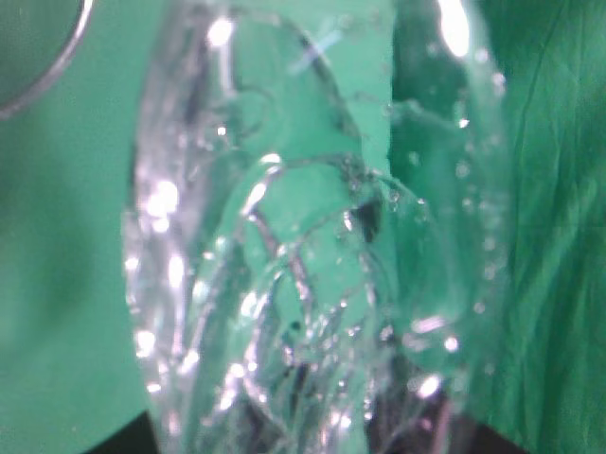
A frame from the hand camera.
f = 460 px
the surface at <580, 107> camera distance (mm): 375
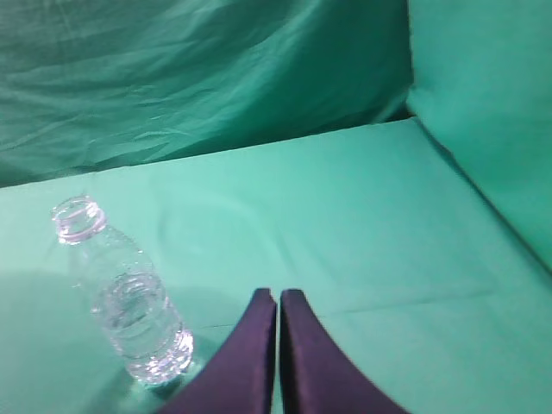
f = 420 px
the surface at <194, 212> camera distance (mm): 554
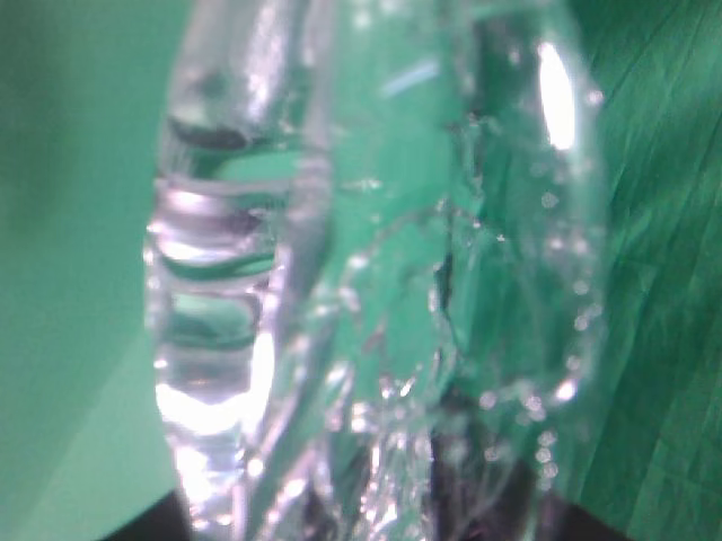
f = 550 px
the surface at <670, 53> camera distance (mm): 361
